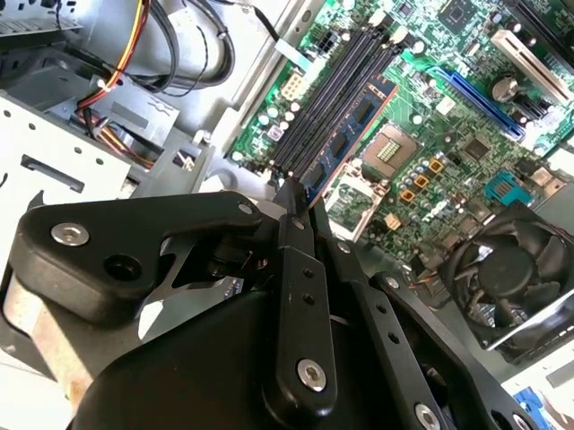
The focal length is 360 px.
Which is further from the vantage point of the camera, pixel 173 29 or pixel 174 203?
pixel 173 29

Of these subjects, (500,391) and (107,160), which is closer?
(500,391)

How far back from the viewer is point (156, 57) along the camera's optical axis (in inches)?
11.08

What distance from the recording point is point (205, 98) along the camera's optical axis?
305mm

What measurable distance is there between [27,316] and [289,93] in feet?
0.819

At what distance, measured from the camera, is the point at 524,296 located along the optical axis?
25.1 centimetres

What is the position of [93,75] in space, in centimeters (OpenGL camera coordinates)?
(-13.2, 9.5, -24.1)

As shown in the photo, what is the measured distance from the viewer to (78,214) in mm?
75

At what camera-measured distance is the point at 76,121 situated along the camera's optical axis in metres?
0.288

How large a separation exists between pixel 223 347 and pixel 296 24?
270mm

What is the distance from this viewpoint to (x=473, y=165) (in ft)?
1.084

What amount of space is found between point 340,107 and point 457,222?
0.580 feet

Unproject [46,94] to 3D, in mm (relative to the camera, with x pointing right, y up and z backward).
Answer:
(-161, 80, -235)

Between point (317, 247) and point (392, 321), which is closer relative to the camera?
point (392, 321)

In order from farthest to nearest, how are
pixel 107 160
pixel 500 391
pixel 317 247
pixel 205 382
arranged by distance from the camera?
pixel 107 160, pixel 317 247, pixel 500 391, pixel 205 382

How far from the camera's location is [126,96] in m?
0.249

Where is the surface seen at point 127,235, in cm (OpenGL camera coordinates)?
(-3.5, -0.5, -7.7)

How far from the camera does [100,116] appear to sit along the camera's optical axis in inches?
10.10

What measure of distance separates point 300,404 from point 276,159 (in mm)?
270

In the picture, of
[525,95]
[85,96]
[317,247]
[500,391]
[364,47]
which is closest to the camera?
[500,391]

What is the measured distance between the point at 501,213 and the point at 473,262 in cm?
4.7

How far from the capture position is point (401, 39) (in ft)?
0.848

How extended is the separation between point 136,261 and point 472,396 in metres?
0.081
